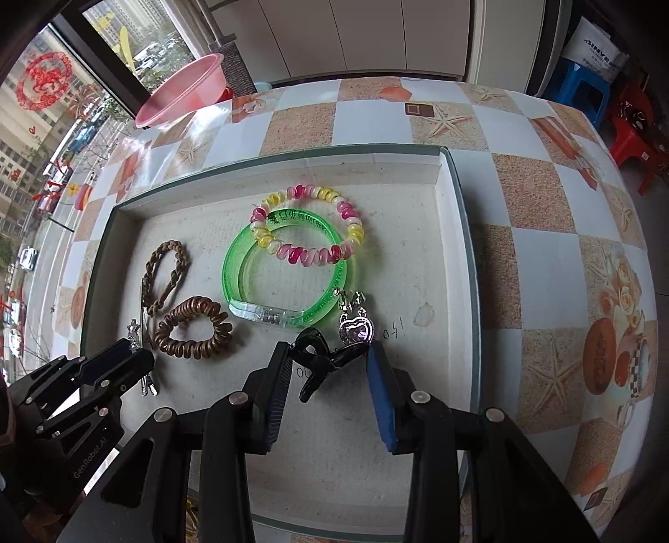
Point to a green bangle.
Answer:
[289, 272]

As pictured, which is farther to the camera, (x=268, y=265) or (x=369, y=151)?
(x=268, y=265)

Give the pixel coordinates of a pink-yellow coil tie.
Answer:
(310, 230)

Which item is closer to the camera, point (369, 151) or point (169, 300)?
point (369, 151)

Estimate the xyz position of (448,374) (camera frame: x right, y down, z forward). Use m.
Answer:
(0.064, 0.048, 0.120)

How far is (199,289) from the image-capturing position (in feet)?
0.543

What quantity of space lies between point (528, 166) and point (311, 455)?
0.831 feet

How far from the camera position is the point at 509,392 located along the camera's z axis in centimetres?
11.1

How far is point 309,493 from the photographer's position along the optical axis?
4.56 inches

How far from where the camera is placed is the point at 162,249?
18.1cm

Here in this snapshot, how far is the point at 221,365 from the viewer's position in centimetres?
14.6

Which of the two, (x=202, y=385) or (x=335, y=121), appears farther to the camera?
(x=335, y=121)

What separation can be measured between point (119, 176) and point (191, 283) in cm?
25.8

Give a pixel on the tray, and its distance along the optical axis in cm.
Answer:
(456, 234), 12.0 cm

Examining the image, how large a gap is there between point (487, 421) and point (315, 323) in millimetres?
95

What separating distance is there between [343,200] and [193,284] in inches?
4.69

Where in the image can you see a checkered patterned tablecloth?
(544, 201)

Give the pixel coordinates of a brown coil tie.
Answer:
(192, 330)

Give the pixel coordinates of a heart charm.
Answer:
(356, 330)

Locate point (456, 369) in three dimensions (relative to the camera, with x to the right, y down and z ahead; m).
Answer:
(0.066, 0.043, 0.114)

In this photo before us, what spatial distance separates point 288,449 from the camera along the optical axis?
125 millimetres

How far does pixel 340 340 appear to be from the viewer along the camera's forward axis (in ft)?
0.446

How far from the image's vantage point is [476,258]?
13.6cm
